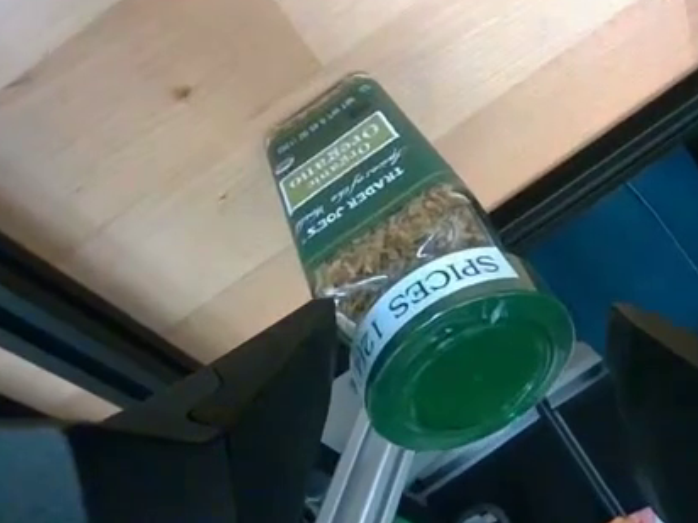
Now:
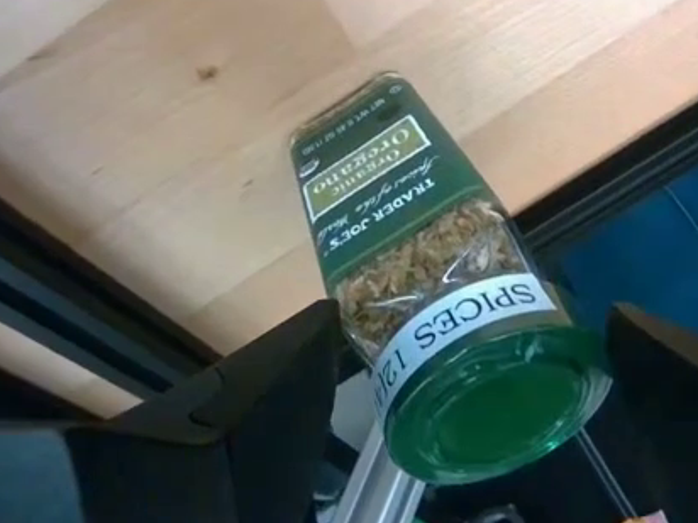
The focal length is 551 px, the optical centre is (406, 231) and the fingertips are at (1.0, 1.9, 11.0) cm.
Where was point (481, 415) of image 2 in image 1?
[454, 380]
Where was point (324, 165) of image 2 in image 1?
[299, 161]
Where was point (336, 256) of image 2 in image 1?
[314, 243]
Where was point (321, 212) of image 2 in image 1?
[297, 204]
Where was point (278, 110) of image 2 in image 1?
[251, 125]
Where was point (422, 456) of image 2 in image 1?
[402, 423]
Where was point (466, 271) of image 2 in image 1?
[436, 248]
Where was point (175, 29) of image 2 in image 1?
[149, 53]
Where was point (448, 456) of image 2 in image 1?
[425, 422]
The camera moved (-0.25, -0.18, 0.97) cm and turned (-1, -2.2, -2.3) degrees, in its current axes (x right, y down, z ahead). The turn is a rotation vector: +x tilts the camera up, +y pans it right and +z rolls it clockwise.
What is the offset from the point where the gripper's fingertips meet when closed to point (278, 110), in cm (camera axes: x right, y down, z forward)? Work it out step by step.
Match in image 1: (251, 125)
Lens distortion: small
Corrected for the turn = (251, 125) rotated by (1, 2.2, 2.3) degrees = (278, 110)
Parallax in x = 278 - 278 = 0 px, too small to triangulate
Depth by eye ≈ 16.9 cm
Right of the camera = (x - centre x) · depth / focal length = (278 - 406) · 16.9 / 551 = -3.9 cm
Down from the camera = (y - centre y) · depth / focal length = (110 - 231) · 16.9 / 551 = -3.7 cm
Offset = (right, down, depth) - fingertips = (-3.9, -3.7, 16.9) - (1.0, 1.9, 11.0) = (-4.9, -5.6, 5.9) cm
Would closing now pinch that exact spot? no
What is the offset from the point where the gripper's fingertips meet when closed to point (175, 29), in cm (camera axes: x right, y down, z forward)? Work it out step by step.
Match in image 1: (149, 53)
Lens distortion: small
Corrected for the turn = (149, 53) rotated by (1, 2.2, 2.3) degrees = (180, 36)
Parallax in y = 36 - 29 = 7 px, too small to triangulate
Depth by eye ≈ 14.7 cm
Right of the camera = (x - centre x) · depth / focal length = (175 - 406) · 14.7 / 551 = -6.2 cm
Down from the camera = (y - centre y) · depth / focal length = (29 - 231) · 14.7 / 551 = -5.4 cm
Offset = (right, down, depth) - fingertips = (-6.2, -5.4, 14.7) - (1.0, 1.9, 11.0) = (-7.2, -7.3, 3.7) cm
Would closing now pinch that exact spot? no
